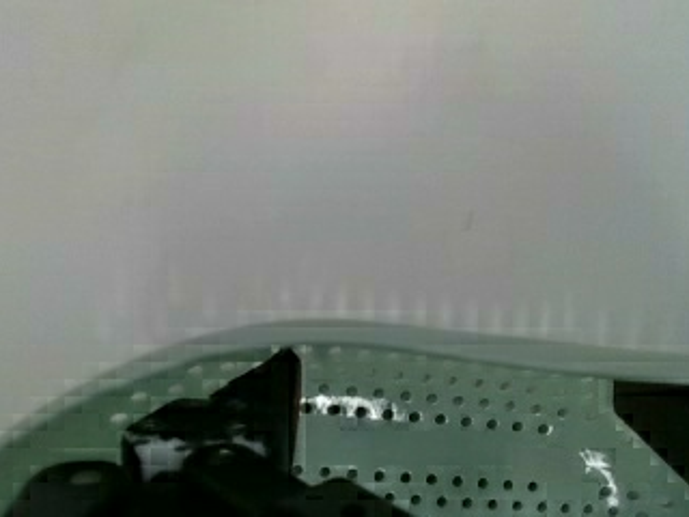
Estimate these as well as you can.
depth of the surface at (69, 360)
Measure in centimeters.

About 19.4 cm from the camera.

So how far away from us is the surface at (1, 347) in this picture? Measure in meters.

Roughly 0.196 m from the viewpoint.

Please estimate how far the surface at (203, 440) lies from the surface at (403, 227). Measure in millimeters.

Straight line: 97 mm.

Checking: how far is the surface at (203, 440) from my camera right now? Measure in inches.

Approximately 4.3 in.

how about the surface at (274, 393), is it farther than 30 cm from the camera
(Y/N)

N

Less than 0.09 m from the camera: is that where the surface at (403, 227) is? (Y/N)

N

